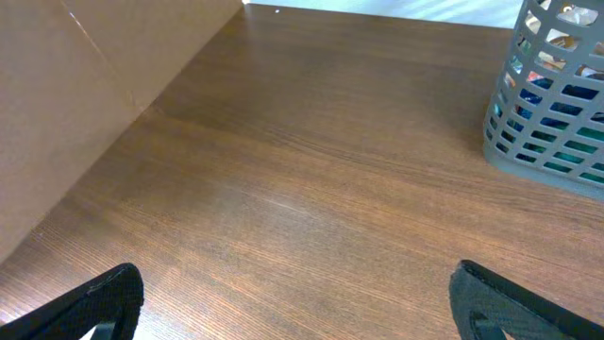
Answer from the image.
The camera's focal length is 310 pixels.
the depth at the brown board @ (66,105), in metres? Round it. 0.48m
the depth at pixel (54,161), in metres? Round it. 0.48m
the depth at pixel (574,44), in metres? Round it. 0.27m
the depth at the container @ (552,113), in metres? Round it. 0.31m
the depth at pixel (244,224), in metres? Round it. 0.43m
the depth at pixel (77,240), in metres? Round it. 0.45m
